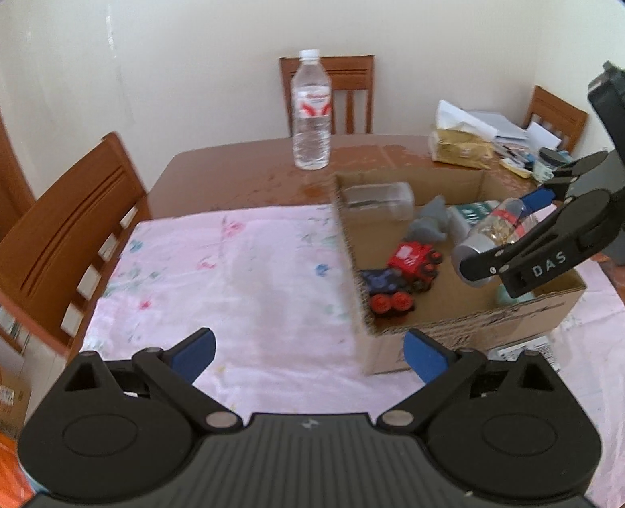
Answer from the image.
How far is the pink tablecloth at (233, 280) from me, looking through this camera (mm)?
345 mm
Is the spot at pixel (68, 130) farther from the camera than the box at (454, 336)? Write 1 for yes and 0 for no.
1
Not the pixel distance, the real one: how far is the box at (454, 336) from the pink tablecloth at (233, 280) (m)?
0.248 m
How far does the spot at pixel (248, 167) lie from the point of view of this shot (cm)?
56.6 cm
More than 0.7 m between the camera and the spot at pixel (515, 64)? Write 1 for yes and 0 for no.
1
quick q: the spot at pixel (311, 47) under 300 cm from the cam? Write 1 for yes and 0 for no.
1
